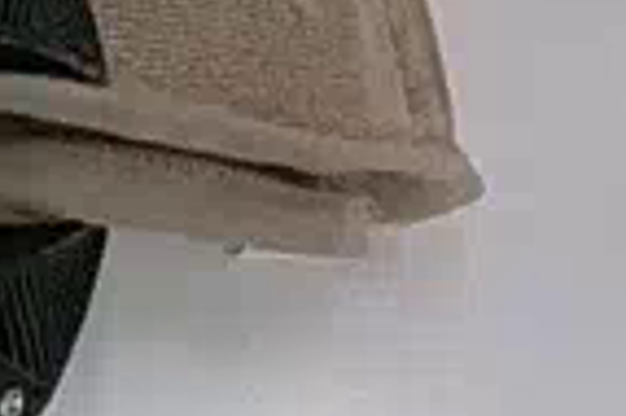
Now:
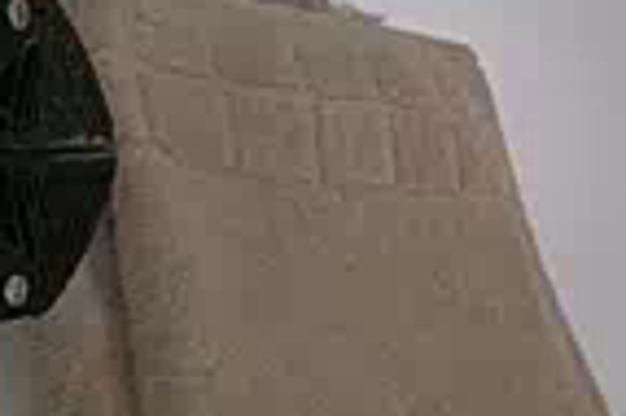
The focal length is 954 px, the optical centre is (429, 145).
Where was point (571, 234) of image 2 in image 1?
out of view
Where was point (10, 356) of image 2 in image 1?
out of view
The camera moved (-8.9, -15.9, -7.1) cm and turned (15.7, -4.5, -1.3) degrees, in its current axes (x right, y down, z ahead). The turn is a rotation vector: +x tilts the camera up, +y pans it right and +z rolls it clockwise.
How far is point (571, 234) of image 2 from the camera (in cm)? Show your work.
In image 1: out of view, so can't triangulate
Depth ~ 42.3 cm
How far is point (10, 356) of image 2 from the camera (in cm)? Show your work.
In image 1: out of view, so can't triangulate
Depth ~ 25.3 cm
